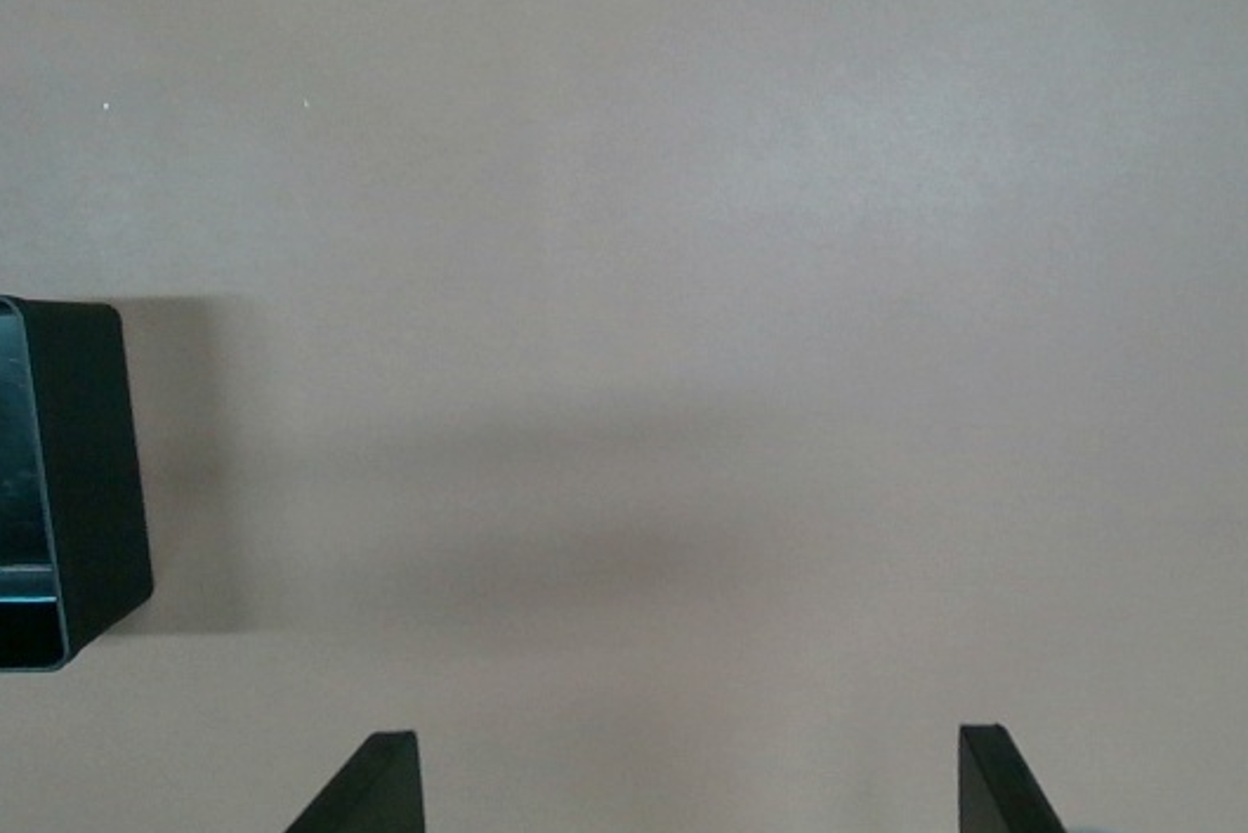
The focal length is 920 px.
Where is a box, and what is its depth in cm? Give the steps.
Location: (76, 482)
Edge pixels: (71, 303), (71, 657)
Size in pixels = 657 - 303 = 354 px
Actual size ≈ 23.0 cm
Distance = focal length · actual size / size in pixels = 920 · 23.0 / 354 = 59.8 cm
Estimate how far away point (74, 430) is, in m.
0.589
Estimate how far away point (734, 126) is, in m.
0.630
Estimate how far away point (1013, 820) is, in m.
0.118
